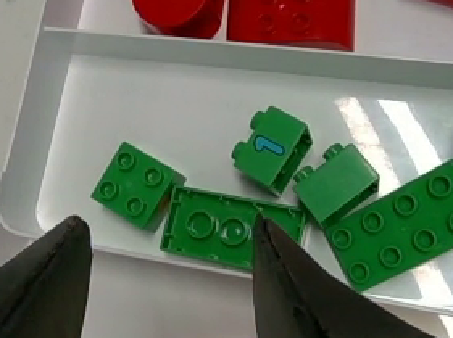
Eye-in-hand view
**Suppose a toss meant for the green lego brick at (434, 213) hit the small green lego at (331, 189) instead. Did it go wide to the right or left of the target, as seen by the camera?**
left

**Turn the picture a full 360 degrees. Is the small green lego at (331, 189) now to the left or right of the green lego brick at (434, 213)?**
left

